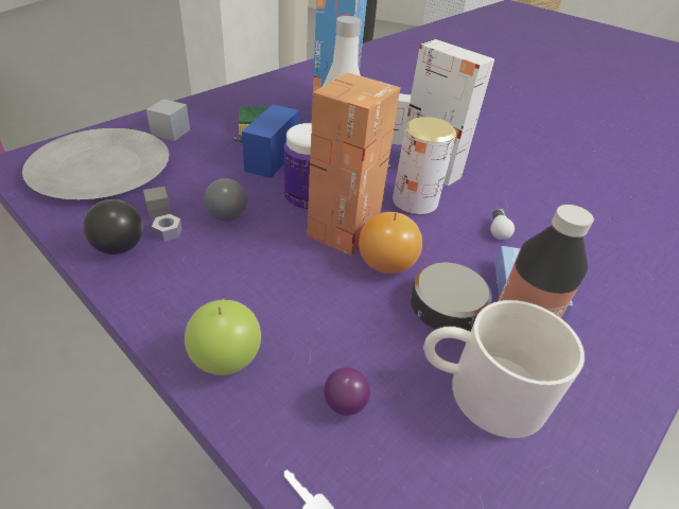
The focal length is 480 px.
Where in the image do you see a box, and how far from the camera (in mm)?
(450, 94), 687 mm

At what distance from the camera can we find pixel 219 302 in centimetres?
46.0

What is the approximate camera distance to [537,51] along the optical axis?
4.183ft

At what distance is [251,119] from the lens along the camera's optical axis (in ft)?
2.706

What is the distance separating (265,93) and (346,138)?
1.692ft

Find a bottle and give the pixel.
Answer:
[552,262]

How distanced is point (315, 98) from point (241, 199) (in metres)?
0.180

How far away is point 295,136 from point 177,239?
204 millimetres

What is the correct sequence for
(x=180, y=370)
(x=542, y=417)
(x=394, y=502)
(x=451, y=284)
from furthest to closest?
1. (x=451, y=284)
2. (x=180, y=370)
3. (x=542, y=417)
4. (x=394, y=502)

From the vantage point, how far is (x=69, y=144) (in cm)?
75.5

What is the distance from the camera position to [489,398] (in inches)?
16.82

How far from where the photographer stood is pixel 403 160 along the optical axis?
0.657m

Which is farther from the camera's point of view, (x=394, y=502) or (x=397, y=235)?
(x=397, y=235)

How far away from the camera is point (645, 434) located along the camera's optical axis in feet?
1.524

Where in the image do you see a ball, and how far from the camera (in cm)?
(112, 226), 54.8 cm

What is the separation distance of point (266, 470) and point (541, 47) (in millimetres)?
1298

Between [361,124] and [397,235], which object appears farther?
[397,235]

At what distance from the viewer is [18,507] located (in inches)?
39.90

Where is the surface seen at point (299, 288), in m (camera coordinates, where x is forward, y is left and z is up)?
(0.570, 0.048, -0.041)

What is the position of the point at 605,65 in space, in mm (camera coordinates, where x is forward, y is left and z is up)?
(1227, -654, 467)
